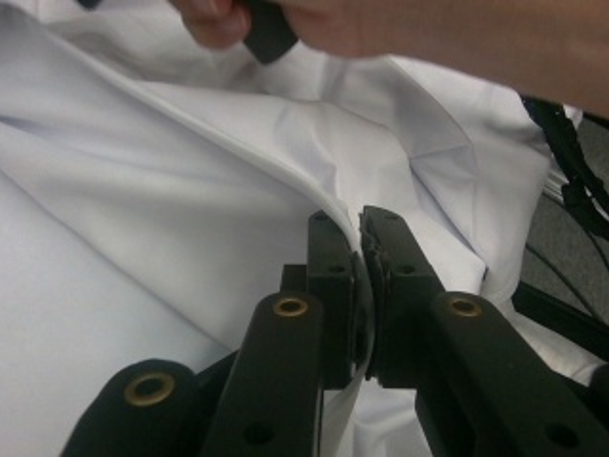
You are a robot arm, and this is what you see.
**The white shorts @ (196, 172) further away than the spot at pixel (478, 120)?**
nope

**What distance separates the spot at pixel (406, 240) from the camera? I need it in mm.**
Close to 93 millimeters.

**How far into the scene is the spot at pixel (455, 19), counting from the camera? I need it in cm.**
13.5 centimeters or so.

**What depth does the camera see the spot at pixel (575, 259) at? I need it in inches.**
I'd estimate 38.0 inches.

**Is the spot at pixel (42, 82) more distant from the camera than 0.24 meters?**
nope

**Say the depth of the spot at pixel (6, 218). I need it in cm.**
14.5 centimeters or so.

